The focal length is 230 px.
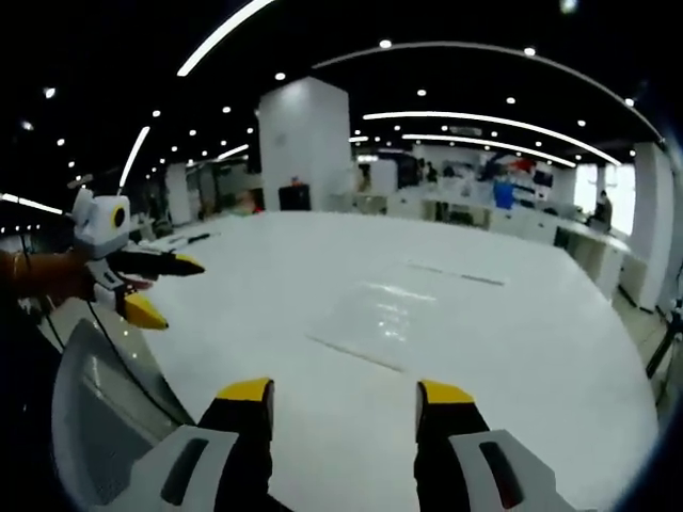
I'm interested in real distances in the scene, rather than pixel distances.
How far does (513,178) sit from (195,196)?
8.248m

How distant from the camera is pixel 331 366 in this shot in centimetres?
29.4

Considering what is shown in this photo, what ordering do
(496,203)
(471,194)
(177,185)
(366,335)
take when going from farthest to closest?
1. (177,185)
2. (471,194)
3. (496,203)
4. (366,335)

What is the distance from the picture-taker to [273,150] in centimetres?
273.0

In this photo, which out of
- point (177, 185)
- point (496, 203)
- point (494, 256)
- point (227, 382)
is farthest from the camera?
point (177, 185)

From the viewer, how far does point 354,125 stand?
483.5cm

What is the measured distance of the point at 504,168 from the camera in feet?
14.726

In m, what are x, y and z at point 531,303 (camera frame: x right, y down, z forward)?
(0.438, 0.072, 0.383)

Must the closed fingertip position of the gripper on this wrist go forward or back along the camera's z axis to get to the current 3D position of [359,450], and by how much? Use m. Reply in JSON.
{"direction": "forward", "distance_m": 0.051}

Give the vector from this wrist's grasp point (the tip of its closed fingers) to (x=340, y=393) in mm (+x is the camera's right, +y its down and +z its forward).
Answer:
(-13, 94, 125)

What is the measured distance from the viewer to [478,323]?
35.3cm

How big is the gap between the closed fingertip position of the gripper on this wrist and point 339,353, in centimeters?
20.1

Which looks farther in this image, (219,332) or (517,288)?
(517,288)

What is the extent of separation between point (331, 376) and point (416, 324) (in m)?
0.176

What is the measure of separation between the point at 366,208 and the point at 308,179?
0.937 metres

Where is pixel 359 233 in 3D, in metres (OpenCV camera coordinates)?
(0.069, -0.162, 0.924)

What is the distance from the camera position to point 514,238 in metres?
0.869

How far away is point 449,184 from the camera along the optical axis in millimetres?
2143

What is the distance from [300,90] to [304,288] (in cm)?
298.8

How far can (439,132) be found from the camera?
4901 mm

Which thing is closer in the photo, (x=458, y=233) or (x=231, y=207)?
(x=458, y=233)

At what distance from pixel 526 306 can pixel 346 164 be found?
3.315 metres

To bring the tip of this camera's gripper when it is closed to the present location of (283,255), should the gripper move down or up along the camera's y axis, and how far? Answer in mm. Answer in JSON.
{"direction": "up", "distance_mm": 109}

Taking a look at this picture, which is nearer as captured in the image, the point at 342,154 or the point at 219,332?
the point at 219,332

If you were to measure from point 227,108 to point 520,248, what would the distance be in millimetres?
4870

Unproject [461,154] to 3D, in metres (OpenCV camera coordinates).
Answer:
(3.247, -3.229, 4.934)

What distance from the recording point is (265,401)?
0.257ft
